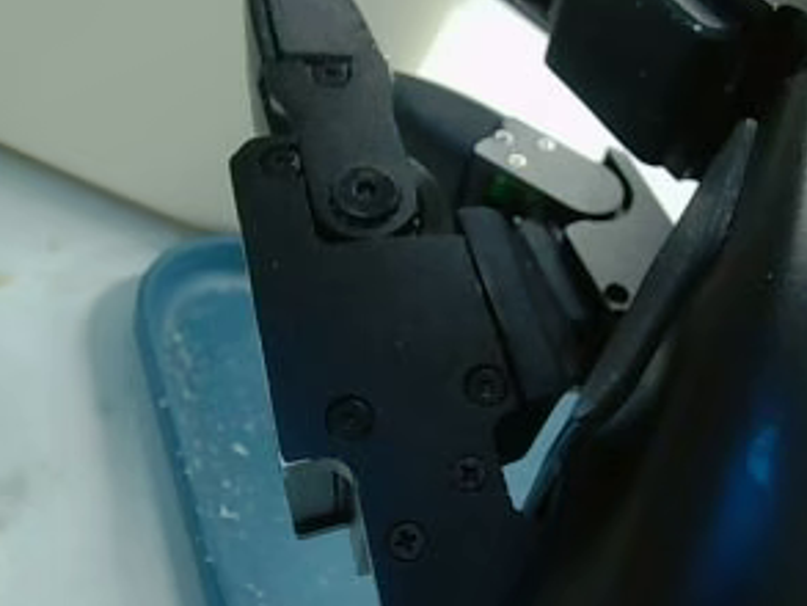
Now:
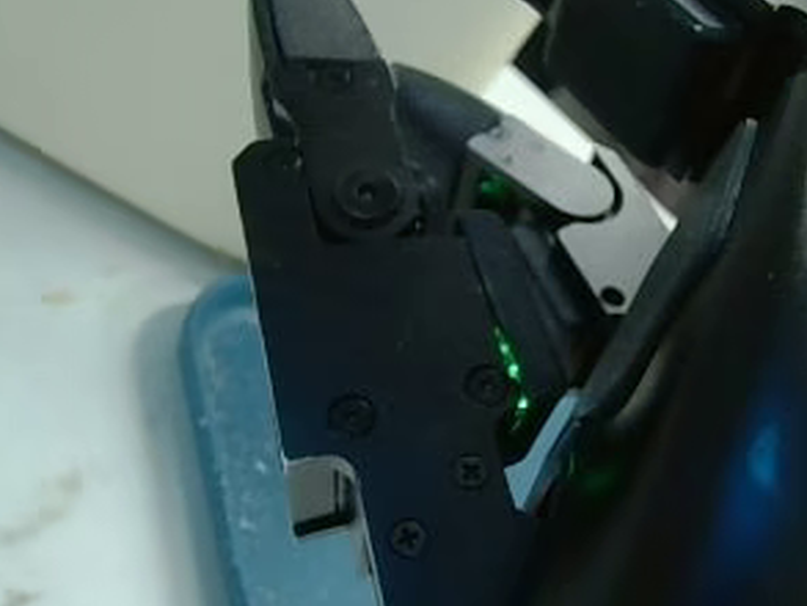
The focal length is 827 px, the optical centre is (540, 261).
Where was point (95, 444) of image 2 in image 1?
[38, 440]
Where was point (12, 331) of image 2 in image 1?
out of view
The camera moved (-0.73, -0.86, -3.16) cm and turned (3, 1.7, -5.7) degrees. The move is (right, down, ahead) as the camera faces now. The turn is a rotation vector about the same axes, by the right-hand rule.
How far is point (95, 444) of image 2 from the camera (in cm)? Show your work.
Same point in image 1: (38, 440)
Lens distortion: small
With the camera's turn undone = (38, 440) rotated by (-3, -1.7, 5.7) degrees = (-20, 436)
Parallax in x = -20 - 95 = -115 px
Pixels from centre = -20 - 540 = -560 px
Depth = (focal length × move right - pixels from centre × move ahead) / parallax = (827 × (-0.73) - (-560) × (-3.16)) / (-115) = (-603.71 - 1769.6) / (-115) = -2373.31 / (-115) = 20.6 cm
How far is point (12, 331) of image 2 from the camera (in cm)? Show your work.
Same point in image 1: out of view, so can't triangulate
Estimated depth ≈ 21.1 cm
